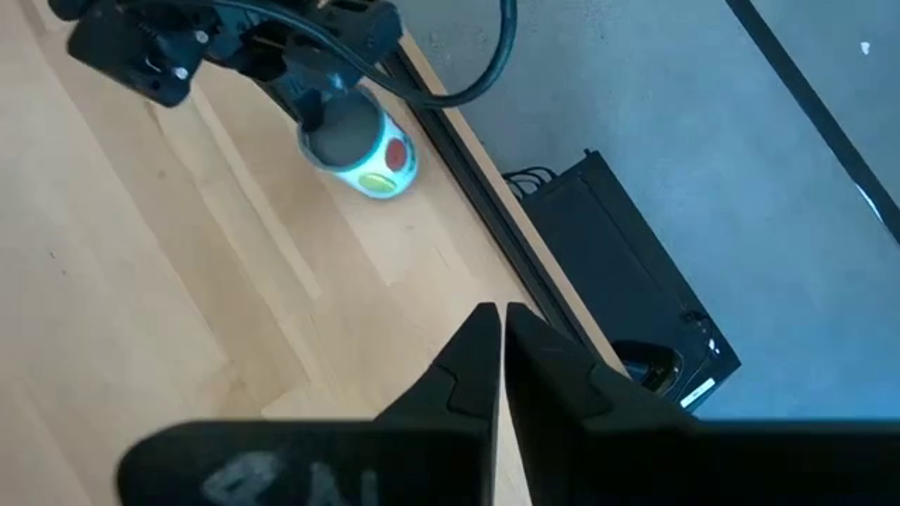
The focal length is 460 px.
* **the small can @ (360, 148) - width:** 5.6 cm
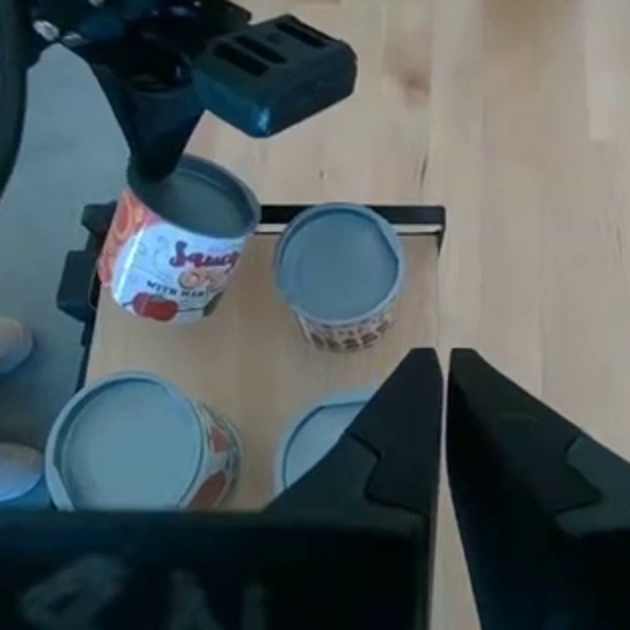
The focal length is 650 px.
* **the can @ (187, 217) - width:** 6.0 cm
